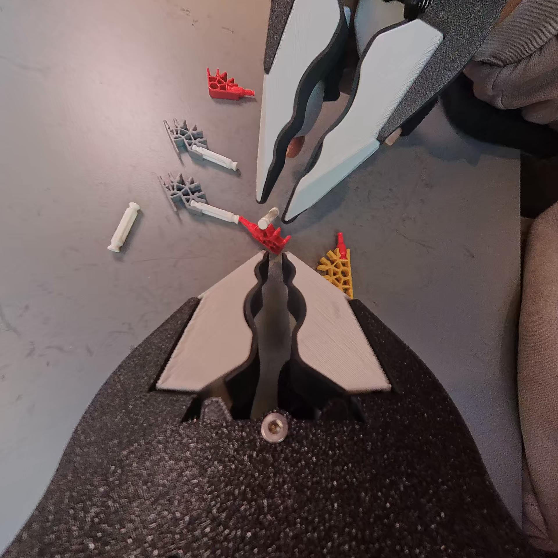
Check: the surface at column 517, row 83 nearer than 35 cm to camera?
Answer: yes
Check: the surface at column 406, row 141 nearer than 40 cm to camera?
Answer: yes
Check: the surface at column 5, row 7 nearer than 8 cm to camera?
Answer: no
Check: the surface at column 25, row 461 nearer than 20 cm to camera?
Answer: yes
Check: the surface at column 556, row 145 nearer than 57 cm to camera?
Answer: yes
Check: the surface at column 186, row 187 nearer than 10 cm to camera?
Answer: no
